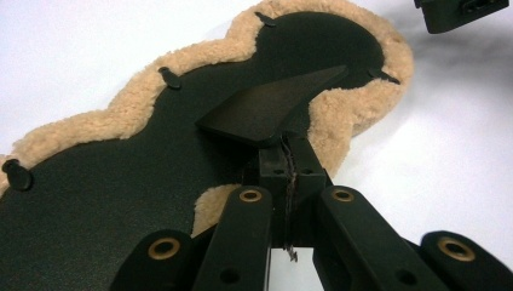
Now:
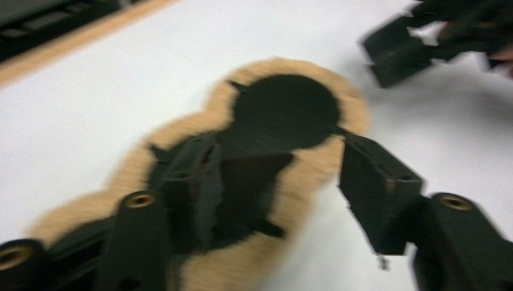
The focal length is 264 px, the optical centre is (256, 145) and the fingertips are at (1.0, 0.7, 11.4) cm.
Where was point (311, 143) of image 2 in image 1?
[348, 84]
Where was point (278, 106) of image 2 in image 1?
[310, 42]
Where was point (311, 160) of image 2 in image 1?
[349, 101]
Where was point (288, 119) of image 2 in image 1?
[321, 57]
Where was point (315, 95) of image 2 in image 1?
[352, 35]
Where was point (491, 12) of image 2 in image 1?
out of view
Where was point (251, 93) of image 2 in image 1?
[277, 27]
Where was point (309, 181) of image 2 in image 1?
[346, 122]
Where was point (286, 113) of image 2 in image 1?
[318, 50]
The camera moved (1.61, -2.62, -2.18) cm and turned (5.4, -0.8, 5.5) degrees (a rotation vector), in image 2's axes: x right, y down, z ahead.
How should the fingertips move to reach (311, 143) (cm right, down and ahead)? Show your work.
Same point in image 1: (348, 84)
Lens distortion: small
With the camera's turn undone = (348, 84) rotated by (-5.4, 0.8, -5.5) degrees = (345, 101)
Disparity in y = 101 - 143 = -42 px
Pixels from centre = 101 - 145 = -44 px
Depth = (focal length * move down - pixels from centre * move ahead) / disparity = (264 * (-2.62) - (-44) * (-2.18)) / (-42) = (-691.68 - 95.92) / (-42) = -787.6 / (-42) = 18.8 cm
Right of the camera = (x - centre x) * depth / focal length = (311 - 256) * 18.8 / 264 = 3.9 cm
Down from the camera = (y - centre y) * depth / focal length = (143 - 145) * 18.8 / 264 = -0.1 cm
Offset = (right, down, depth) - fingertips = (3.9, -0.1, 18.8) - (1.0, 0.7, 11.4) = (2.9, -0.8, 7.4) cm
Would the fingertips close on that exact spot? no
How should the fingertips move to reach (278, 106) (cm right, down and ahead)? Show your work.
Same point in image 1: (310, 42)
Lens distortion: small
With the camera's turn undone = (310, 42) rotated by (-5.4, 0.8, -5.5) degrees = (303, 65)
Disparity in y = 65 - 106 = -41 px
Pixels from centre = 65 - 145 = -80 px
Depth = (focal length * move down - pixels from centre * move ahead) / disparity = (264 * (-2.62) - (-80) * (-2.18)) / (-41) = (-691.68 - 174.4) / (-41) = -866.08 / (-41) = 21.1 cm
Right of the camera = (x - centre x) * depth / focal length = (278 - 256) * 21.1 / 264 = 1.8 cm
Down from the camera = (y - centre y) * depth / focal length = (106 - 145) * 21.1 / 264 = -3.1 cm
Offset = (right, down, depth) - fingertips = (1.8, -3.1, 21.1) - (1.0, 0.7, 11.4) = (0.8, -3.8, 9.7) cm
Would the fingertips close on that exact spot? no
